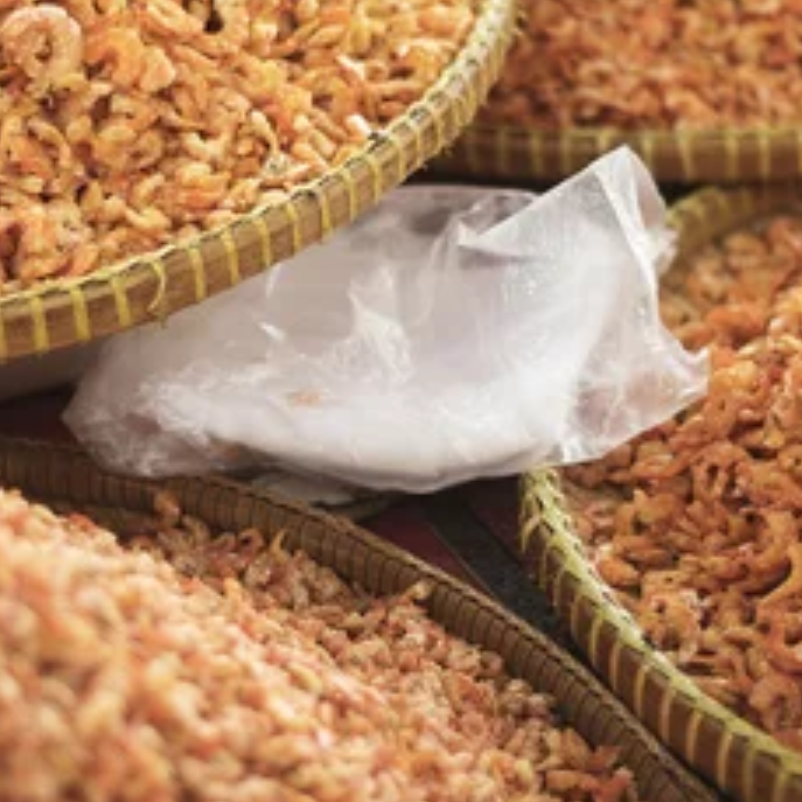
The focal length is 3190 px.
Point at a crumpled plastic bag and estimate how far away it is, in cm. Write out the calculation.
Location: (411, 348)
Edges: (75, 425), (656, 292)
Size in pixels = sqrt((656 - 75)**2 + (425 - 292)**2) = 596 px
Physical size ~ 24.0 cm
Depth = focal length * physical size / size in pixels = 3190 * 24.0 / 596 = 128.5 cm
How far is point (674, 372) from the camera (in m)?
1.259
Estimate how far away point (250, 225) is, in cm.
117.9
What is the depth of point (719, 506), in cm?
120.1
